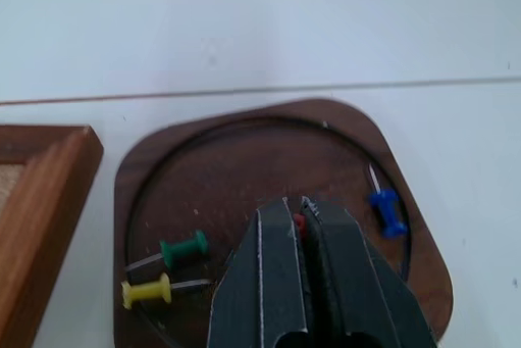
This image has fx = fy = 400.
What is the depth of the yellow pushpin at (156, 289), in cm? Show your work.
Actual size ≈ 2.5 cm
Opposite edges: (122, 294), (211, 282)
Apparent size = √((211 − 122)² + (294 − 282)²) = 90 px
Depth = focal length × actual size / apparent size = 400 × 2.5 / 90 = 11.1 cm
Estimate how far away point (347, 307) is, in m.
0.06
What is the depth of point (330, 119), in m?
0.15
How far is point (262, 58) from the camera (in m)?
0.17
